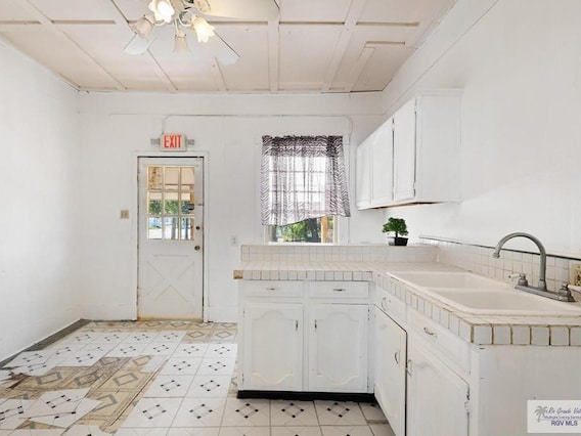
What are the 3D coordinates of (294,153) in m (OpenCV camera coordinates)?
(0.04, -0.78, 3.96)

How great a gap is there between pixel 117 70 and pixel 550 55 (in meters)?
3.55

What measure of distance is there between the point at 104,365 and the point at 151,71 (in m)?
2.84

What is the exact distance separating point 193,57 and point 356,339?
110 inches

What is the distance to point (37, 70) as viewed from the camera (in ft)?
10.4

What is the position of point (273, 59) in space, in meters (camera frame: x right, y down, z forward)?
(-0.16, -1.50, 3.15)

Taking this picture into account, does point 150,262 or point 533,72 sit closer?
point 533,72

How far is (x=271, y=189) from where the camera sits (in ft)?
13.0

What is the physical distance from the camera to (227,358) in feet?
9.63

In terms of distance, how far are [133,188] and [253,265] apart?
7.63ft

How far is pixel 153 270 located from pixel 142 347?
1.04 metres

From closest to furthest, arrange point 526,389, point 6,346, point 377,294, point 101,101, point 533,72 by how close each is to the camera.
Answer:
1. point 526,389
2. point 533,72
3. point 377,294
4. point 6,346
5. point 101,101

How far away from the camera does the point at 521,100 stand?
177 centimetres

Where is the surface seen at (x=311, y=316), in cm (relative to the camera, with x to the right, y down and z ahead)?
(14, 66, 222)

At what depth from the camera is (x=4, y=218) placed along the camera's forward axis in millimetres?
2756

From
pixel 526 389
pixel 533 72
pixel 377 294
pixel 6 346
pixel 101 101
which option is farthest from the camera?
pixel 101 101

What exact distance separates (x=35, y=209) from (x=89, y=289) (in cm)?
119

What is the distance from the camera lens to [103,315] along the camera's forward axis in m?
3.88

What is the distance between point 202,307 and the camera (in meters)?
3.95

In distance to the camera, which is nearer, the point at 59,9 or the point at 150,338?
the point at 59,9

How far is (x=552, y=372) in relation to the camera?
3.70ft

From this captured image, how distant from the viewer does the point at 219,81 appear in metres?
3.63
